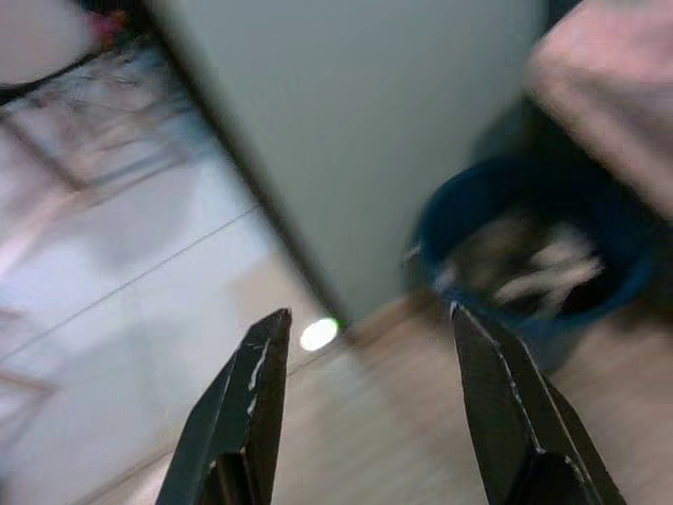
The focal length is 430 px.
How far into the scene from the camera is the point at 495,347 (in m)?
0.09

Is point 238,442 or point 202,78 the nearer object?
point 238,442

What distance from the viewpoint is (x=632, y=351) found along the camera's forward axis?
74.6 cm

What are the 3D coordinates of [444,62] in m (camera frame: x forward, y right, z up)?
(0.542, 0.131, 0.239)

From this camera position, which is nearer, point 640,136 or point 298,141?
point 640,136

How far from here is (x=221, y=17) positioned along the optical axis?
0.38 m

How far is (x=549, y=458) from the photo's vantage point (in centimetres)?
6.7

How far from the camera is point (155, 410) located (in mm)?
935

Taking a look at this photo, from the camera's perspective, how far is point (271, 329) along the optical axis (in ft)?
0.32

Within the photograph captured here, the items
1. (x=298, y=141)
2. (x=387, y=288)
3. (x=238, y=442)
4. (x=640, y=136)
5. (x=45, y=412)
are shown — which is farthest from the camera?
(x=45, y=412)

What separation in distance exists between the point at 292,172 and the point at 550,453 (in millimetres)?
494

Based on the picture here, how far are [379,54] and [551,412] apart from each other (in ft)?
1.60

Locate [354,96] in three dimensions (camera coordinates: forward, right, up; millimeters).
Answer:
(509, 17, 184)

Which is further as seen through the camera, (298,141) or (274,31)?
(298,141)

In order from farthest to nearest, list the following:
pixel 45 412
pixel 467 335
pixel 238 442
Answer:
pixel 45 412 → pixel 467 335 → pixel 238 442

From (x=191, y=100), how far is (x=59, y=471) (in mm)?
908

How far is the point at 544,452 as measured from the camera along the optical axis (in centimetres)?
6.7

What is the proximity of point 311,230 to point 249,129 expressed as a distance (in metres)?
0.19

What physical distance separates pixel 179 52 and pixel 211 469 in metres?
0.41

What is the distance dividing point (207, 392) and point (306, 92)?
0.44 meters

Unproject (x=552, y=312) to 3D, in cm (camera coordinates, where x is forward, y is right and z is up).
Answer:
(66.3, 32.7, -9.3)

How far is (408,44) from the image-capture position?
49.9 centimetres

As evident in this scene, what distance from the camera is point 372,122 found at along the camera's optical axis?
1.792 feet
